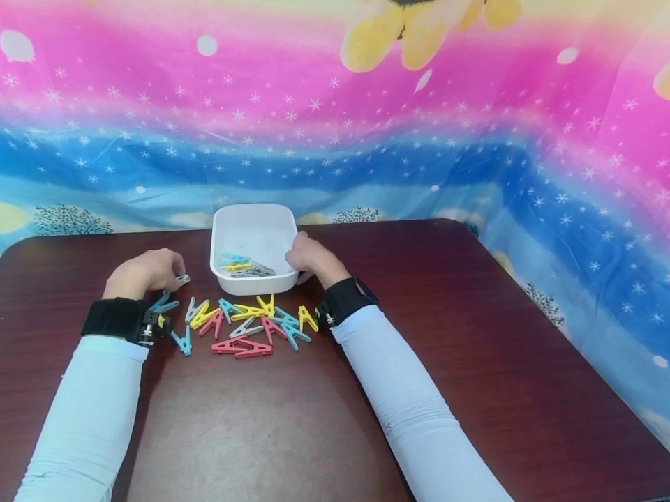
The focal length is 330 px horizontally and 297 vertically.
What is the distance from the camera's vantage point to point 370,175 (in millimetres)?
714

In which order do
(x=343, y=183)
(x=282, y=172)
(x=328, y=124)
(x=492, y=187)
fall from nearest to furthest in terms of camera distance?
(x=328, y=124), (x=282, y=172), (x=343, y=183), (x=492, y=187)

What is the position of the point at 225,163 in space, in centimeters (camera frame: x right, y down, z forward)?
(-19.8, -17.6, 57.3)

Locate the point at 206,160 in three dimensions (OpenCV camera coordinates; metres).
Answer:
(-0.229, -0.181, 0.562)

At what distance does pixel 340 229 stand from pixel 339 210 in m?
0.061

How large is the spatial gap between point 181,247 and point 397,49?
539 millimetres

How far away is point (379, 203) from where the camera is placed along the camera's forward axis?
77.3 centimetres

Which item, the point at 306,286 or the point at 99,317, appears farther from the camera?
the point at 306,286

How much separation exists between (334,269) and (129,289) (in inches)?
11.04

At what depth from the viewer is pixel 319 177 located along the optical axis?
0.650 m

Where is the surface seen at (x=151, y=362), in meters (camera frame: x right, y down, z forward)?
(-0.268, 0.183, 0.452)

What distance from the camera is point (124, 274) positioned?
406 mm

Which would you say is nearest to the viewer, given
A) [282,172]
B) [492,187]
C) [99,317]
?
[99,317]

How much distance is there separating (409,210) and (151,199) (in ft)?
1.843

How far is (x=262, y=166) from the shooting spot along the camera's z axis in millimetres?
591

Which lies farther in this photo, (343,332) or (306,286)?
(306,286)

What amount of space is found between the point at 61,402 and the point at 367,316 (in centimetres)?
36.7

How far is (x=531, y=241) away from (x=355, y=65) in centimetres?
46.9

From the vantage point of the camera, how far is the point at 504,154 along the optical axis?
29.29 inches

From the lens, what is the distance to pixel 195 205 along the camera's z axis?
0.648 meters

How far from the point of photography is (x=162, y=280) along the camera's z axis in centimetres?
45.7

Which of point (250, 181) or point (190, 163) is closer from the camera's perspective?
point (190, 163)

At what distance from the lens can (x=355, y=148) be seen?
610mm
